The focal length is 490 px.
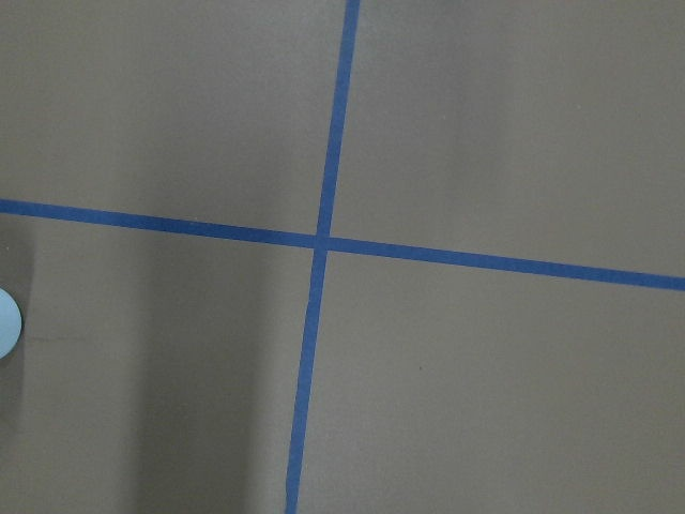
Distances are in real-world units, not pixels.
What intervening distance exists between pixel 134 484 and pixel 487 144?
1.182 feet

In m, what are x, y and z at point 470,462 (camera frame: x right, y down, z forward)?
(0.095, 0.154, 0.366)

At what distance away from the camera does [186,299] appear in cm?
36.1

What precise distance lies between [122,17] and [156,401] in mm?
281

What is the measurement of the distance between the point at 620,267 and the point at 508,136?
12.9cm

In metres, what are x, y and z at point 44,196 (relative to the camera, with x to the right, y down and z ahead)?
(-0.217, -0.043, 0.358)

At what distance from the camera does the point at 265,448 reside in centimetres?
36.2

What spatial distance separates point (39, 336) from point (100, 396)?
62mm

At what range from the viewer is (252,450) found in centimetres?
36.2

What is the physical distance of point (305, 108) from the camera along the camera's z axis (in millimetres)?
363

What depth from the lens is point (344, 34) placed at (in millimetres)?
364

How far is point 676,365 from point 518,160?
0.196 metres

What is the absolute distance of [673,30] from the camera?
1.215 feet

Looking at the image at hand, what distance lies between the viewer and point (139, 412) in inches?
14.15

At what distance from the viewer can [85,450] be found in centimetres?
35.8

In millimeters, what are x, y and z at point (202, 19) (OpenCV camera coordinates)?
(-103, -173, 361)

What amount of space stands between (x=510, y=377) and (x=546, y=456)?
0.066 metres

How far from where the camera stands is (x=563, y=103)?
1.208 feet
